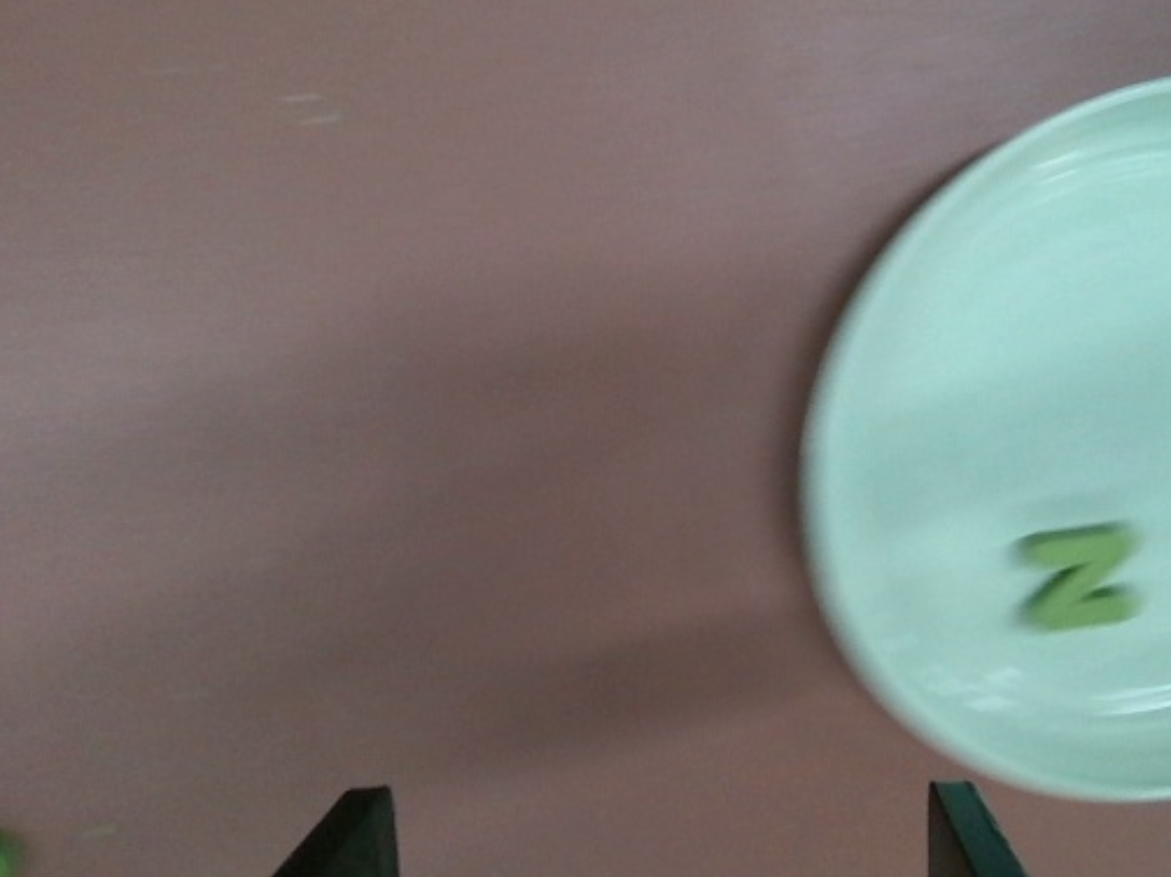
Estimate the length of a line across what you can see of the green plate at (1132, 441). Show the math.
Physical size ≈ 19.6 cm
Opposite edges: (1132, 87), (1132, 798)
Size in pixels = 798 - 87 = 711 px
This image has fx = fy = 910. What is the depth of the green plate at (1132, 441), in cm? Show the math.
Depth = focal length * physical size / size in pixels = 910 * 19.6 / 711 = 25.1 cm
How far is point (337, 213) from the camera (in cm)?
24.1
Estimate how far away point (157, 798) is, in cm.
28.7
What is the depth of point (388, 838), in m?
0.148
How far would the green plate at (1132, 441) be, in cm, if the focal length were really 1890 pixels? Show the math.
Depth = focal length * physical size / size in pixels = 1890 * 19.6 / 711 = 52.1 cm
